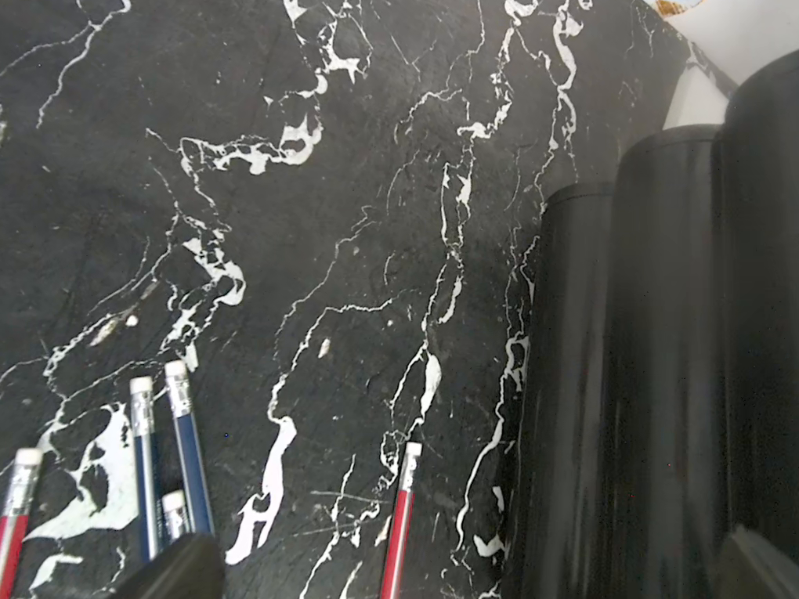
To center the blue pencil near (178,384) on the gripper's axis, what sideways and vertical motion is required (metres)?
Move 0.111 metres left and 0.039 metres down.
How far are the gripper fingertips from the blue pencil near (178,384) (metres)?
0.152 metres away.
